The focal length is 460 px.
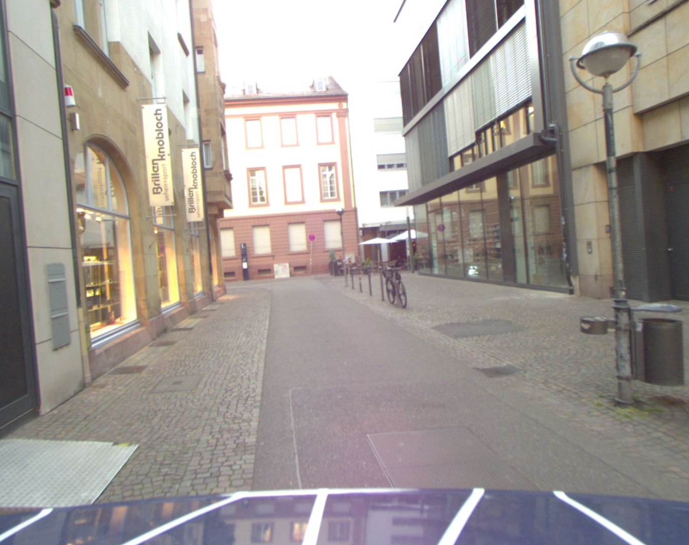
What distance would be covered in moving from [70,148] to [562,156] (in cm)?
1061

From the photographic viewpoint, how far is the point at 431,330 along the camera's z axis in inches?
383

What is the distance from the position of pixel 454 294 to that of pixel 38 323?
12.3 meters

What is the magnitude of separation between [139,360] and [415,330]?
5.54 meters

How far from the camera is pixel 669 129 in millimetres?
8856

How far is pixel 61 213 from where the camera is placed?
552cm

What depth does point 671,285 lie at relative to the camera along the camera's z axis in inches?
381

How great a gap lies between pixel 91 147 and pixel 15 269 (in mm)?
3214

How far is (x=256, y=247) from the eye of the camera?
114 ft

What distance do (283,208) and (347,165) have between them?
5.99 meters

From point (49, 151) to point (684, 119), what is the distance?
10.2 metres

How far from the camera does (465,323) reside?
10.1 metres

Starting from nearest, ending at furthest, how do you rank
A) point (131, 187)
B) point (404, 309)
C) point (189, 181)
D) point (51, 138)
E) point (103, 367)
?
1. point (51, 138)
2. point (103, 367)
3. point (131, 187)
4. point (404, 309)
5. point (189, 181)

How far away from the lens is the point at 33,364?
4640 millimetres

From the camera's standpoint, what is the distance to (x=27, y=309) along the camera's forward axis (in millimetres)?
4604

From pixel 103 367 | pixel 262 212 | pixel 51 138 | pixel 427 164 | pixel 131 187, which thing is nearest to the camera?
pixel 51 138

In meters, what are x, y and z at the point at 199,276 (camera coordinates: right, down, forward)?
(-5.37, 0.13, 16.70)

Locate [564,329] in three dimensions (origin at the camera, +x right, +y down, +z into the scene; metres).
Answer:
(4.06, 1.05, 8.80)

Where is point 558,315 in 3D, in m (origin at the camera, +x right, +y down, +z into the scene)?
(4.59, 0.92, 10.18)

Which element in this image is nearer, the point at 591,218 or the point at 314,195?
the point at 591,218

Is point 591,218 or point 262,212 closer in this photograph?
point 591,218

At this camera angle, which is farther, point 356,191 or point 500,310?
point 356,191

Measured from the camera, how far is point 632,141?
946 cm
